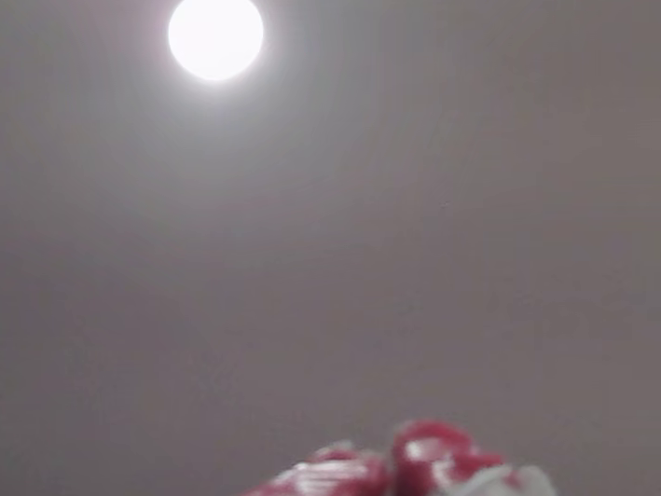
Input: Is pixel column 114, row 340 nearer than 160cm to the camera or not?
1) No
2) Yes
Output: 2
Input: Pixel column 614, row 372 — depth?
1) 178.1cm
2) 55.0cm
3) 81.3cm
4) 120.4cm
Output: 3
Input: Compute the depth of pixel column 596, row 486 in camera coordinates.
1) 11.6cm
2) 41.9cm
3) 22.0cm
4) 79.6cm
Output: 4
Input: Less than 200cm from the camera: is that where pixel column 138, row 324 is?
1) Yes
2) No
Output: 1
